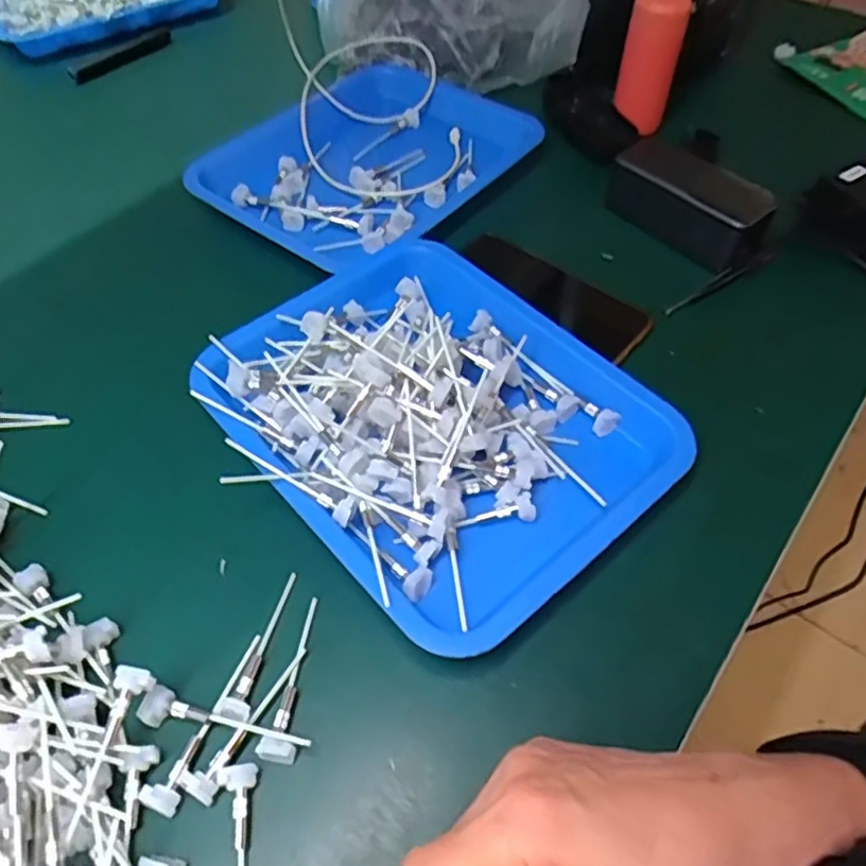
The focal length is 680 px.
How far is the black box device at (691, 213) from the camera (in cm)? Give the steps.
Endpoints: (612, 168), (761, 243)
True span: about 13.7 cm
Span in the image = sqrt((761 - 612)^2 + (243 - 168)^2) = 167 px
Distance from the camera = focal length * true span / span in the image = 680 * 13.7 / 167 = 55.8 cm
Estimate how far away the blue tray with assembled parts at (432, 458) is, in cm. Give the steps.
Endpoints: (286, 301), (555, 595)
True span: about 25.7 cm
Span in the image = sqrt((555 - 286)^2 + (595 - 301)^2) = 398 px
Distance from the camera = focal length * true span / span in the image = 680 * 25.7 / 398 = 43.9 cm
